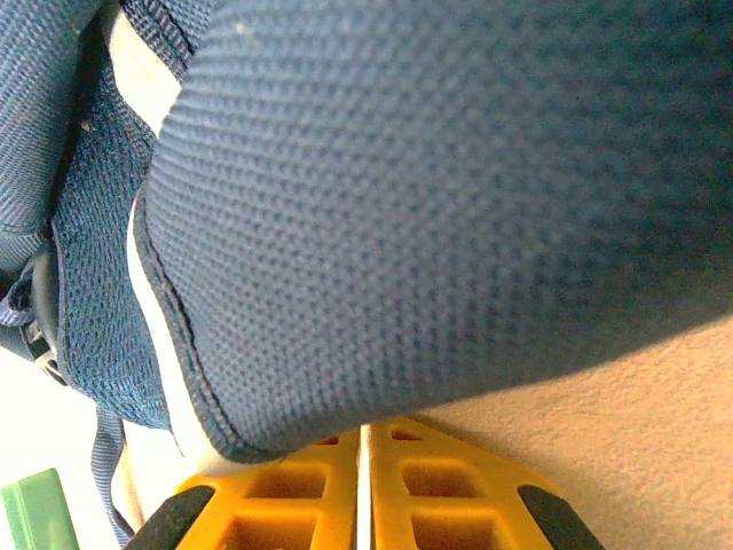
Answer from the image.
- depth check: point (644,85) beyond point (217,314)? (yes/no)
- no
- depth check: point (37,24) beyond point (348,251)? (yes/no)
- yes
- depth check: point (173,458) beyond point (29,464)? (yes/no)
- no
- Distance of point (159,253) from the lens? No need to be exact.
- 67 millimeters
